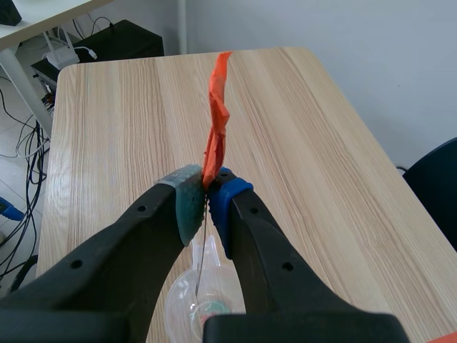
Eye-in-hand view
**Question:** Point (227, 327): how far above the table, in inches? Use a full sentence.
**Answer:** Measured up from the table, point (227, 327) is at 13.7 in.

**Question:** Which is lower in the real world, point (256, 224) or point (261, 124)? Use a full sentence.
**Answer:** Of point (256, 224) and point (261, 124), point (261, 124) is lower.

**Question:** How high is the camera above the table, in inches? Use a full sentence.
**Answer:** The lens's height over the table is 15.7 in.

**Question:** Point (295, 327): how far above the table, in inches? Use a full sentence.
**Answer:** Relative to the table, the height of point (295, 327) is 13.8 in.

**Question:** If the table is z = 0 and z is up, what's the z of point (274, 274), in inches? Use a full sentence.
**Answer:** Measured up from the table, point (274, 274) is at 13.1 in.

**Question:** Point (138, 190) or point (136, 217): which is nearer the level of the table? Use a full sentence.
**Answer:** Of point (138, 190) and point (136, 217), point (138, 190) is lower.

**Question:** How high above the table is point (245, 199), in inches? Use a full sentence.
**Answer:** Measured up from the table, point (245, 199) is at 12.3 in.

